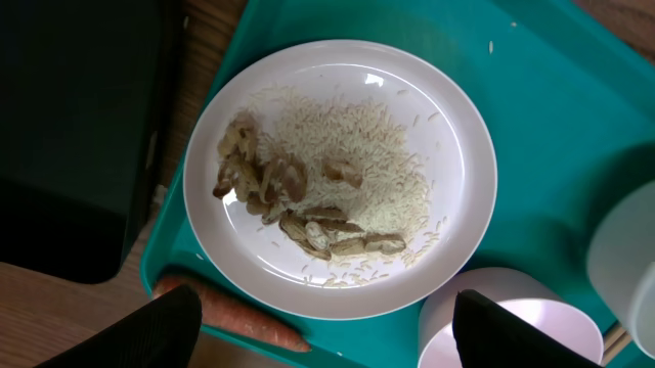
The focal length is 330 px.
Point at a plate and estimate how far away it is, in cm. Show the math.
Location: (344, 72)
Edge pixels: (183, 179), (496, 179)
Size in pixels = 496 - 183 = 313 px
Actual size ≈ 18.2 cm
Distance = focal length · actual size / size in pixels = 330 · 18.2 / 313 = 19.2 cm
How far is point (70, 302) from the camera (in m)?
0.27
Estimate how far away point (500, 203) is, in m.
0.22
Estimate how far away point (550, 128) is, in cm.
20.1
